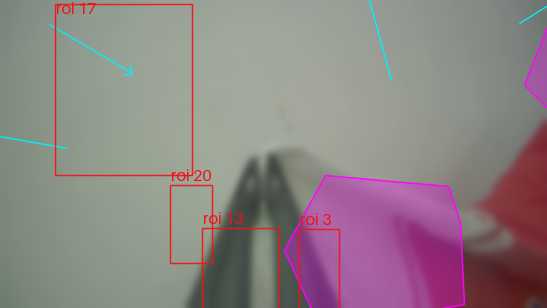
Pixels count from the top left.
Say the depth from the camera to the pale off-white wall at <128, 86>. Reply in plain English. The pale off-white wall at <128, 86> lies at roughly 28.9 centimeters from the camera.
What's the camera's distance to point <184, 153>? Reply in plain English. The depth of point <184, 153> is 26.7 centimeters.
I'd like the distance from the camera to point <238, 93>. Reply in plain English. Relative to the camera, point <238, 93> sits at a depth of 28.9 centimeters.
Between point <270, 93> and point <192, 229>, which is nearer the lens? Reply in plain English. The nearer to the camera, of point <192, 229> and point <270, 93>, is point <192, 229>.
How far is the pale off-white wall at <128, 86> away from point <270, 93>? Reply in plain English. The Euclidean distance from the pale off-white wall at <128, 86> to point <270, 93> measures 20.2 centimeters.
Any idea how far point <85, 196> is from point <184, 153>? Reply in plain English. Point <85, 196> and point <184, 153> are 14.4 centimeters apart.
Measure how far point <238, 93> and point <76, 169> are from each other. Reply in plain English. As the crow flies, point <238, 93> to point <76, 169> is 23.8 centimeters.
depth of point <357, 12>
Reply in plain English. From the lens, point <357, 12> is about 31.0 centimeters away.
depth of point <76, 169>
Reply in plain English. Relative to the camera, point <76, 169> sits at a depth of 26.4 centimeters.
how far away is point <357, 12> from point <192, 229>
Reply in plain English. The segment joining point <192, 229> and point <357, 12> has a length of 37.9 centimeters.
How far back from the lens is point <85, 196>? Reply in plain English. Point <85, 196> sits 26.2 centimeters from the camera.
